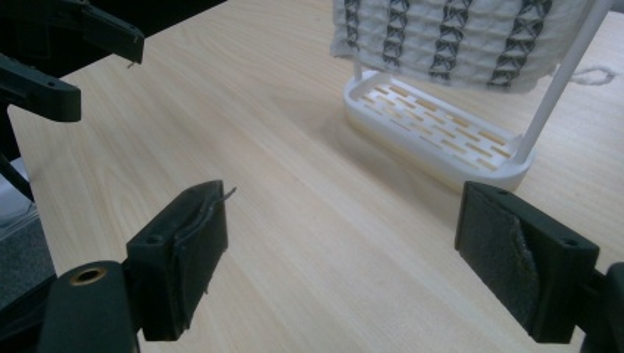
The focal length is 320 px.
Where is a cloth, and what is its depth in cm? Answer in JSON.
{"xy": [486, 44], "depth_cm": 17.4}
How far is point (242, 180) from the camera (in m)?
0.28
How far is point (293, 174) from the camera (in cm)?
27.3
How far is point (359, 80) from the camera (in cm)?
30.0
